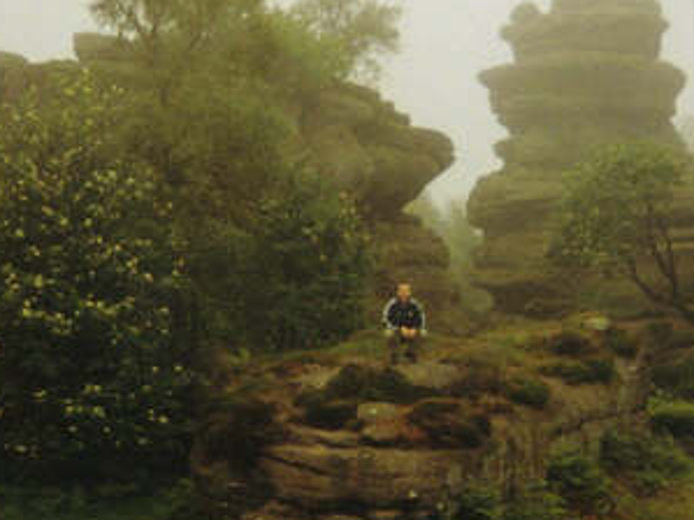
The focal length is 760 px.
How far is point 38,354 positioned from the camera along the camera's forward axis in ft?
70.6

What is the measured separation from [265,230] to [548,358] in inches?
443

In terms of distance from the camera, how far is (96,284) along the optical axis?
2262 centimetres

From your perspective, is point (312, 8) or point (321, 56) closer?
point (321, 56)

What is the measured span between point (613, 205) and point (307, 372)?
24.5 metres

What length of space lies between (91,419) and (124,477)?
2208mm

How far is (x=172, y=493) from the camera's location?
1961cm

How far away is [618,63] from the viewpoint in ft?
229

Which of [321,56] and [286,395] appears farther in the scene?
[321,56]

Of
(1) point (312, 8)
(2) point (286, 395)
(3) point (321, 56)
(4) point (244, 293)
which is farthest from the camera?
(1) point (312, 8)

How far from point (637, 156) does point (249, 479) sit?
29.5m

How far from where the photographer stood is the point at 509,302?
52.8 meters

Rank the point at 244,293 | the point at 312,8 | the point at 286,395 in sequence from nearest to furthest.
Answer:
the point at 286,395
the point at 244,293
the point at 312,8

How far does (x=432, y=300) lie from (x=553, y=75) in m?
36.3

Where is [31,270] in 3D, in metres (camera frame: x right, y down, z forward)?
(-8.55, 0.31, 22.88)

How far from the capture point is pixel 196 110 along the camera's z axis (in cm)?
3124

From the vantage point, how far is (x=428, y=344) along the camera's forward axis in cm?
2301

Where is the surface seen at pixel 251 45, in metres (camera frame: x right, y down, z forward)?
(-4.11, -9.83, 36.22)

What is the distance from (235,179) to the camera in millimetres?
31837

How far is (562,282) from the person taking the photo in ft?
166

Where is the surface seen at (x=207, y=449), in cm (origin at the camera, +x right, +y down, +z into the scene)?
(-324, 460, 1921)

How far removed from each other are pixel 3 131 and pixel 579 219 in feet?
88.0

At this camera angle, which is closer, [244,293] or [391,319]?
[391,319]
